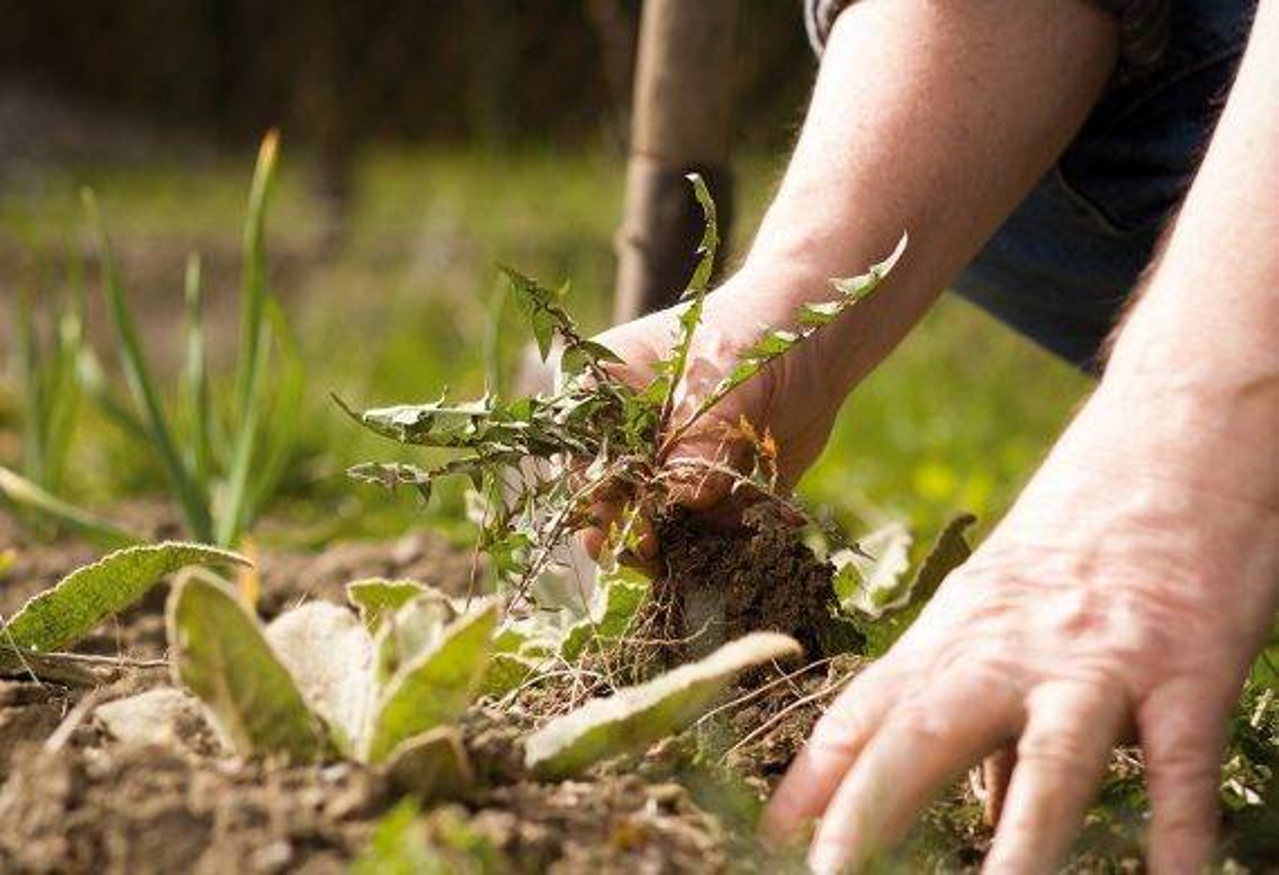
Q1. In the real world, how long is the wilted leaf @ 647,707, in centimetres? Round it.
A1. Around 10 centimeters, longest side.

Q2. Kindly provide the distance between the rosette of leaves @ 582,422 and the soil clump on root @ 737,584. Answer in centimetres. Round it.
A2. About 9 centimeters.

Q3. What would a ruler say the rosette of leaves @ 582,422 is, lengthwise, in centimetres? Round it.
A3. I'd guess 23 centimeters.

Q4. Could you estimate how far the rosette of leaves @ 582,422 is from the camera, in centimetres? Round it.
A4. Estimated at 100 centimeters.

